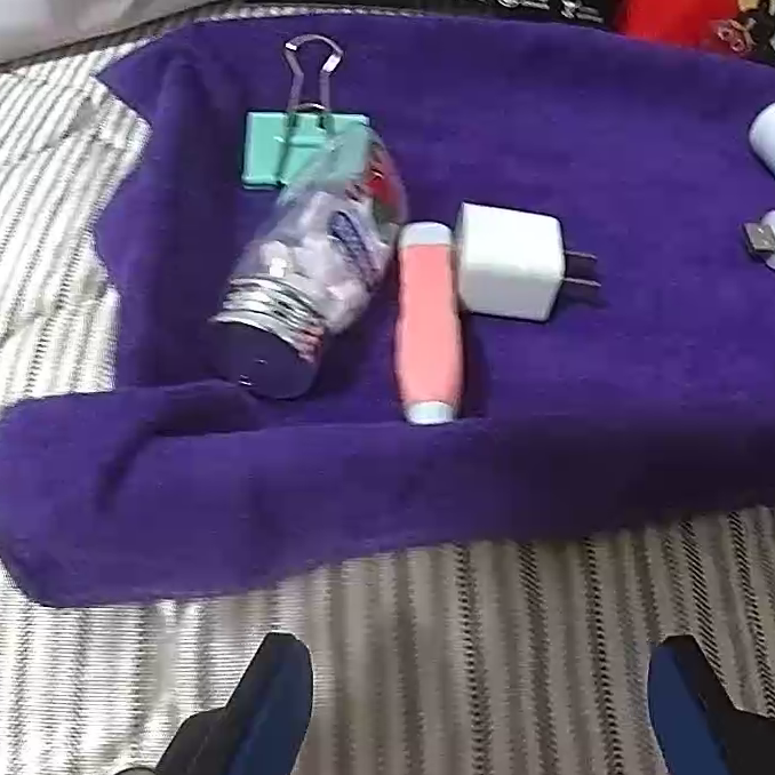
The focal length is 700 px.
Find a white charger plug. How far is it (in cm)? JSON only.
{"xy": [512, 262], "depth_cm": 19.0}
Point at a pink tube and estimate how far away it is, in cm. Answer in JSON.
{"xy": [430, 322], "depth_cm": 18.2}
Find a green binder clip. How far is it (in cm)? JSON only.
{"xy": [293, 145], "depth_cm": 21.6}
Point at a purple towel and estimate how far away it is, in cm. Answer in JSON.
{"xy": [607, 454], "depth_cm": 15.9}
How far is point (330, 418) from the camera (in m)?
0.179
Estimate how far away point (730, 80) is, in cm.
28.8
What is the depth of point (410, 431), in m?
0.146
